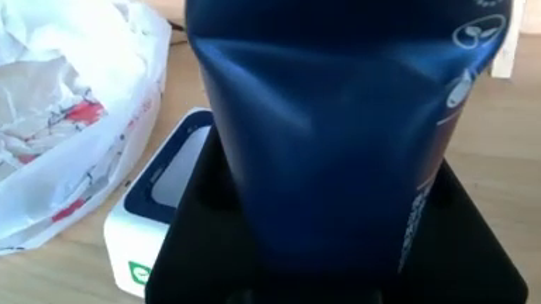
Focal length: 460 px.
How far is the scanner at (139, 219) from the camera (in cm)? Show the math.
Physical size ≈ 10.5 cm
Endpoints: (115, 282), (178, 121)
Size in the image = sqrt((178 - 115)^2 + (282 - 121)^2) = 173 px
Distance = focal length * physical size / size in the image = 460 * 10.5 / 173 = 27.9 cm
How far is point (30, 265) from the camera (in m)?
0.310
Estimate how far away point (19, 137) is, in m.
0.443
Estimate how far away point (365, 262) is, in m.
0.066
